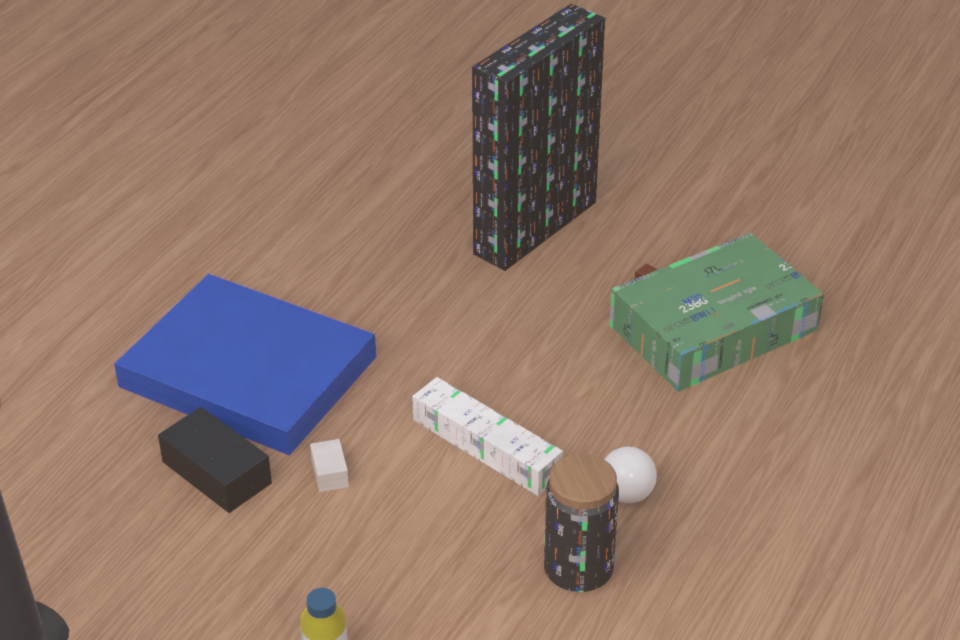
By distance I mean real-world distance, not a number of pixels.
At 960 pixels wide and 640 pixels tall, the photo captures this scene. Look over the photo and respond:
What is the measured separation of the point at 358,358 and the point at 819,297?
1.918 feet

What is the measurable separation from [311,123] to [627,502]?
89.5 centimetres

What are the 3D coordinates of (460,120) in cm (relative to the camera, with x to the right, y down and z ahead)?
(-2.9, -29.8, 259.4)

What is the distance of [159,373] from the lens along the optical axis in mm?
2109

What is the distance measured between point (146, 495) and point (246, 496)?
118 mm

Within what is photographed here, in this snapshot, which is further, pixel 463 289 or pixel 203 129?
pixel 203 129

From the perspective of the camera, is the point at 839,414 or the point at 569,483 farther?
the point at 839,414

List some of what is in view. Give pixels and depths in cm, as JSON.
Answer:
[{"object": "box", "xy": [536, 134], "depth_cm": 223.3}]

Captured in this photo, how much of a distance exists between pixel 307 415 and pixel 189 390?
5.83 inches

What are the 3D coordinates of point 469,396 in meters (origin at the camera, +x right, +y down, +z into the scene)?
(-0.013, 0.091, 2.076)

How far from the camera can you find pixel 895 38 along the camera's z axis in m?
2.766

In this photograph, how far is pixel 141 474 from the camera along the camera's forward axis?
2036mm

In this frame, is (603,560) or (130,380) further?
(130,380)

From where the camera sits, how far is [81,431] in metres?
2.092

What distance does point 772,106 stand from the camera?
2.620m

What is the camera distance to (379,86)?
2665mm

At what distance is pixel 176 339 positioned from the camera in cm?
215.7

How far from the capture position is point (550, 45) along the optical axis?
7.183ft
